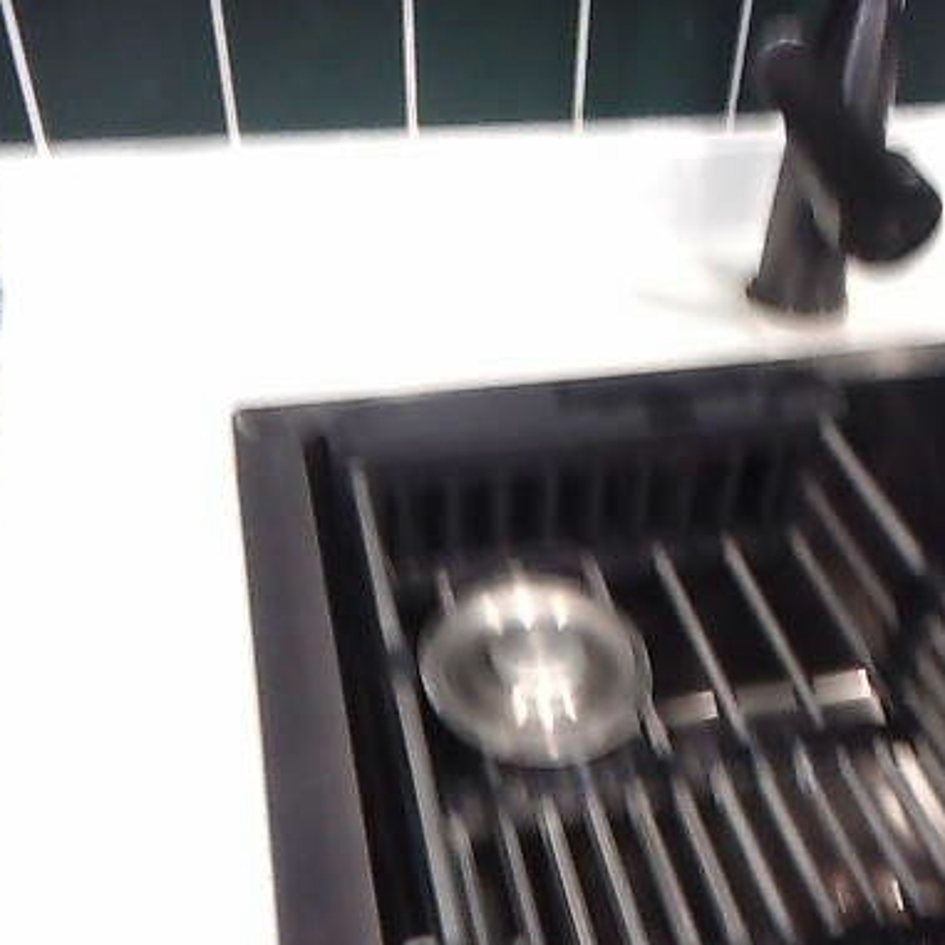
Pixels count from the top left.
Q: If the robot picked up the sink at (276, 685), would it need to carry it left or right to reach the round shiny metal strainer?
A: right
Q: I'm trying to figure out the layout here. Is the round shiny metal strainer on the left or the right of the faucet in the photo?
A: left
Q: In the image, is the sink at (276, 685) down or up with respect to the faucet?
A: down
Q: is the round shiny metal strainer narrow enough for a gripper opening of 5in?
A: yes
